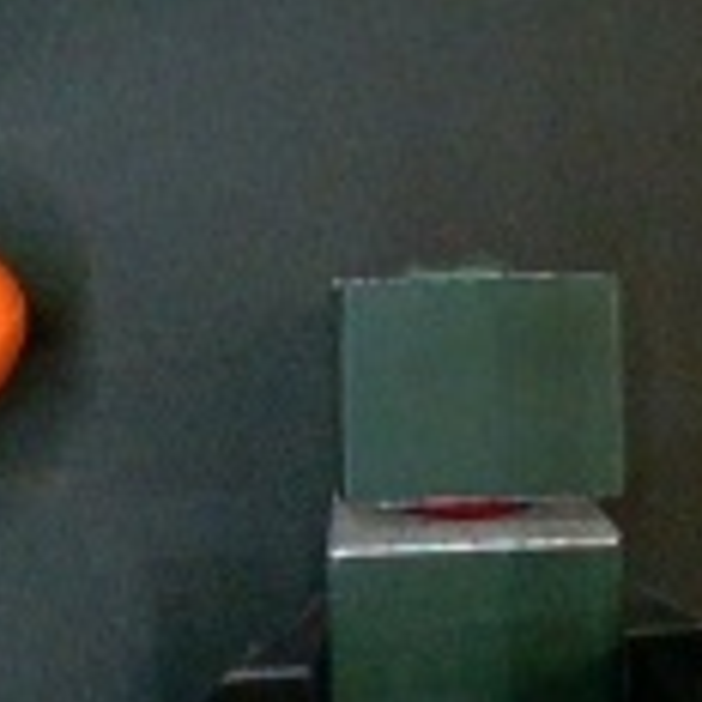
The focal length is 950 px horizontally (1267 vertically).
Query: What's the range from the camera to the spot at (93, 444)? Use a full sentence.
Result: Along the camera's viewing axis, the spot at (93, 444) is 16.5 centimeters out.
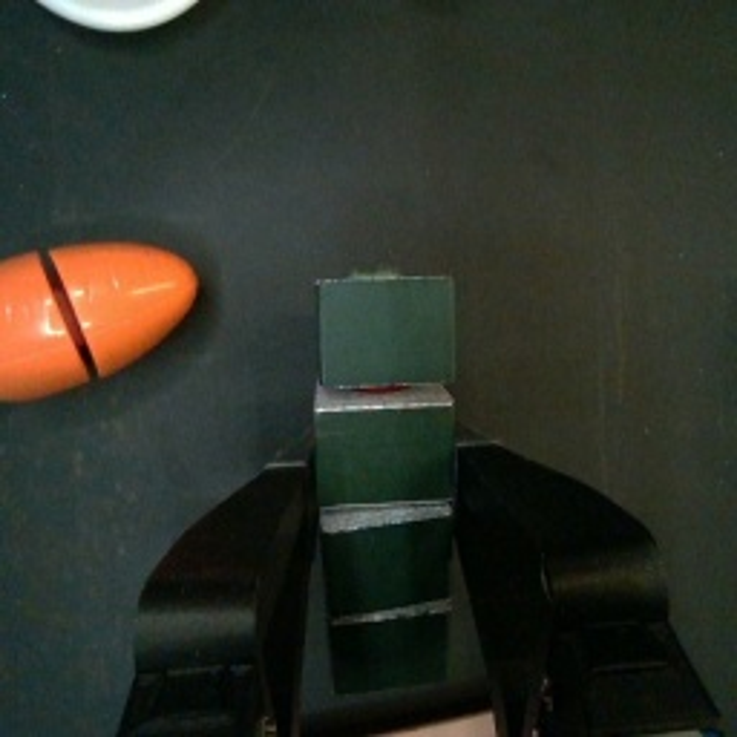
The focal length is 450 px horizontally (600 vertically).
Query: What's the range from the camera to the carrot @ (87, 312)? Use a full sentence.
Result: Along the camera's viewing axis, the carrot @ (87, 312) is 15.2 centimeters out.
